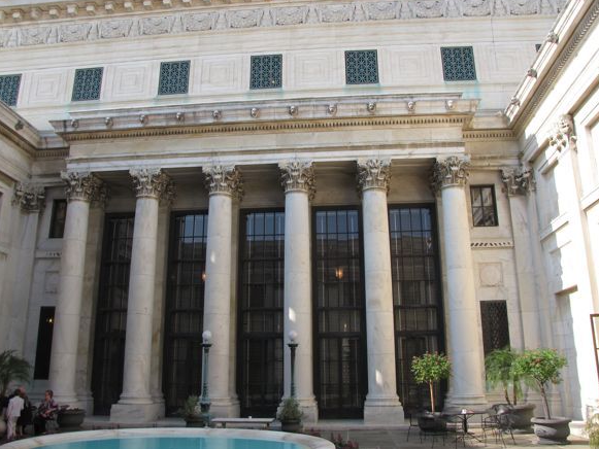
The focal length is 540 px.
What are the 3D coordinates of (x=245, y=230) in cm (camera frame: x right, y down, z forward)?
(-245, 26, 2449)

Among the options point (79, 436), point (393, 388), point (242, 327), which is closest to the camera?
point (79, 436)

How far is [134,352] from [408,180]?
535 inches

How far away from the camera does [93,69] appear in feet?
88.5

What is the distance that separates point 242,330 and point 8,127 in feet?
43.2

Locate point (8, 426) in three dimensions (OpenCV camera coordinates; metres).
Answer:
(-8.74, 6.09, 15.92)

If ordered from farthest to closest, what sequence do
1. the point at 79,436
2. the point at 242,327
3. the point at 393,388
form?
the point at 242,327, the point at 393,388, the point at 79,436

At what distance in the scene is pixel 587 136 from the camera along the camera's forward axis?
17.6 metres

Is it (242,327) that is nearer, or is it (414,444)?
(414,444)

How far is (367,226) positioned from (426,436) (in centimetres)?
795

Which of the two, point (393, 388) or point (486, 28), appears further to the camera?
point (486, 28)

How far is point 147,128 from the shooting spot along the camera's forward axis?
22518mm

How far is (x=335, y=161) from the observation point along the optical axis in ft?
71.6

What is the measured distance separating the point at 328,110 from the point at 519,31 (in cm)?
1118

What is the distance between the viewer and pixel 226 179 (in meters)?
22.0

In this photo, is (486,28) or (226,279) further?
(486,28)

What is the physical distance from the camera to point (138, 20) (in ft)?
90.5

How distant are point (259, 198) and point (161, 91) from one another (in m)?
7.37

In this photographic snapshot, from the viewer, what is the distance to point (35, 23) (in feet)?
92.7

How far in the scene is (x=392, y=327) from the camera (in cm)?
2002

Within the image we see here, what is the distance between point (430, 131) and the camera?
21628mm

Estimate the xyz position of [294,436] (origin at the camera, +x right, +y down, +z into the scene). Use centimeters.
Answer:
(-13, 522, 1313)

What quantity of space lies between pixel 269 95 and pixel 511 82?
11168mm
